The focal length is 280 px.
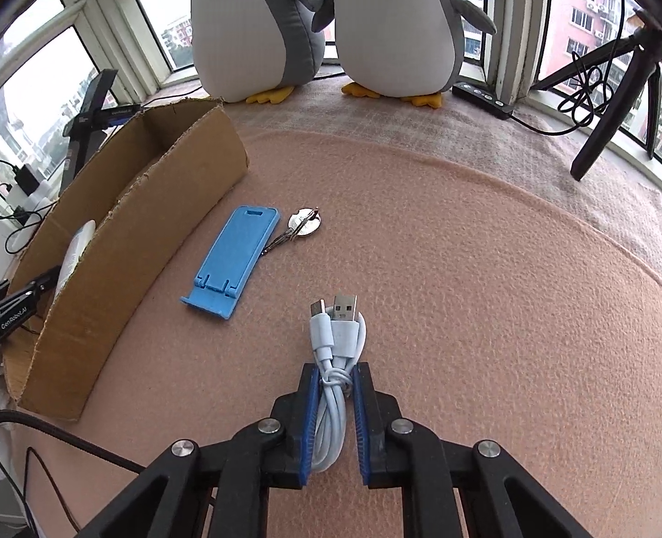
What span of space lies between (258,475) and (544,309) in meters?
0.154

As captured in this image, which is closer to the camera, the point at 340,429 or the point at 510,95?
the point at 340,429

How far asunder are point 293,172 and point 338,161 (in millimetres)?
34

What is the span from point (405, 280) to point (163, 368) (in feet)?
0.489

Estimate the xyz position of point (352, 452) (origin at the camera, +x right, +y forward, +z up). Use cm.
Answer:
(0.9, 10.6, -8.1)

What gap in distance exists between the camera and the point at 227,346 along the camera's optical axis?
141mm

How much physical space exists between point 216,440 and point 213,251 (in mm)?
114

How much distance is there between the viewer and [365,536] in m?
0.083

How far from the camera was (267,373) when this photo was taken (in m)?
0.131

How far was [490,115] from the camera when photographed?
0.718 feet

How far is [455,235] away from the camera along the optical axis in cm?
15.3

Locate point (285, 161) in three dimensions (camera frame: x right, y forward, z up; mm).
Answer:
(-36, 211, 86)

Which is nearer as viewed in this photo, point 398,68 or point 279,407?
point 279,407

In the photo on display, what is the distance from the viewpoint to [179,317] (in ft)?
0.511

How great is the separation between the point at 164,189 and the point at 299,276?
3.97 inches

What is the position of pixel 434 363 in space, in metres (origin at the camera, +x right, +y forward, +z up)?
(0.048, 0.120, -0.043)

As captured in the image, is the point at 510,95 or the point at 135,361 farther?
the point at 510,95

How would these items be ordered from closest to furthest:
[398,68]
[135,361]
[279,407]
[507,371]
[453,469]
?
[453,469] < [279,407] < [507,371] < [135,361] < [398,68]

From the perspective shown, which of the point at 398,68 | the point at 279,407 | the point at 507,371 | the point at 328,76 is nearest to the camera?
the point at 279,407

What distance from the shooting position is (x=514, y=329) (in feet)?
0.395

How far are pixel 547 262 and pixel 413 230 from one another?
0.088 metres

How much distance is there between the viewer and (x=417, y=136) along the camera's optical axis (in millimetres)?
209

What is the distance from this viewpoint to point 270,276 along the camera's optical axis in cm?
15.8
